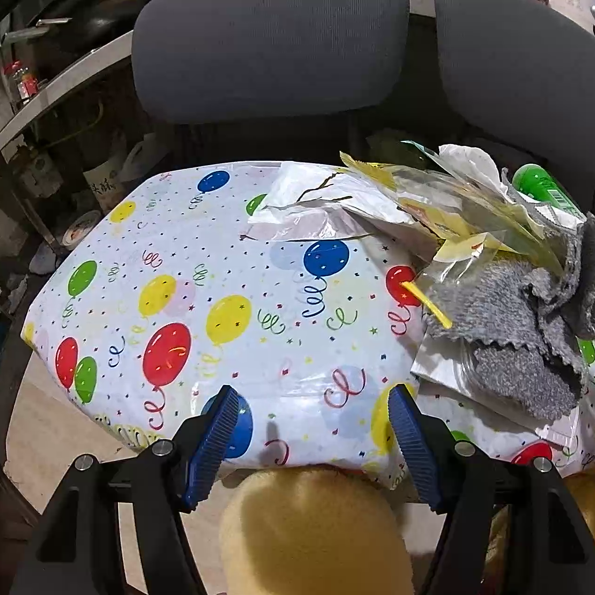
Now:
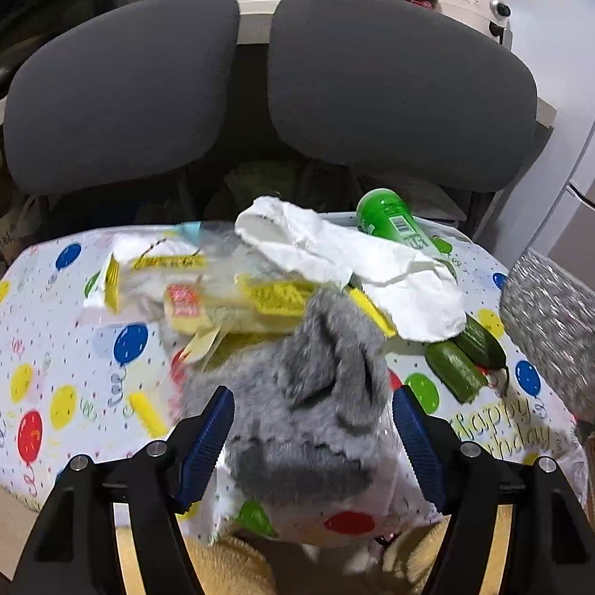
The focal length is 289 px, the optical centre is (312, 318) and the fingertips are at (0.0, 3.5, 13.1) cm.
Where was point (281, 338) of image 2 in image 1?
[515, 260]
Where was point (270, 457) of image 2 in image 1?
[518, 364]
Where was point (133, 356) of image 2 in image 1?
[332, 269]
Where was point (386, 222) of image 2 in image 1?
[545, 193]
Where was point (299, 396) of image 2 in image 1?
[559, 303]
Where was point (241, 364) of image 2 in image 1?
[492, 274]
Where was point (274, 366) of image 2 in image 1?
[524, 278]
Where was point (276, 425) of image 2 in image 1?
[527, 332]
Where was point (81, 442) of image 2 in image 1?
[258, 358]
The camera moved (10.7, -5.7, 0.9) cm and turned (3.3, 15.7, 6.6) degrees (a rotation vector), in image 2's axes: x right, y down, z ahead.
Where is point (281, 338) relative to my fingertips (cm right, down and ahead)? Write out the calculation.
Same point in image 1: (515, 260)
Lens distortion: too large to triangulate
Estimated depth ≈ 18.4 cm
Right of the camera = (x - centre x) × depth / focal length = (281 - 312) × 18.4 / 289 = -2.0 cm
Down from the camera = (y - centre y) × depth / focal length = (338 - 318) × 18.4 / 289 = 1.3 cm
From the fingertips = (right, down, depth) - fingertips = (-2.0, 1.3, 18.4) - (0.0, 3.5, 13.1) = (-2.0, -2.2, 5.3) cm
Between the fingers? no
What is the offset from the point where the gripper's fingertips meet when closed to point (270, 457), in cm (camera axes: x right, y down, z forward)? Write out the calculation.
Same point in image 1: (518, 364)
Lens distortion: too large to triangulate
Estimated depth ≈ 15.3 cm
Right of the camera ≈ -2.4 cm
Down from the camera ≈ 8.0 cm
From the fingertips = (right, down, depth) - fingertips = (-2.4, 8.0, 15.3) - (0.0, 3.5, 13.1) = (-2.4, 4.5, 2.2) cm
Between the fingers? no
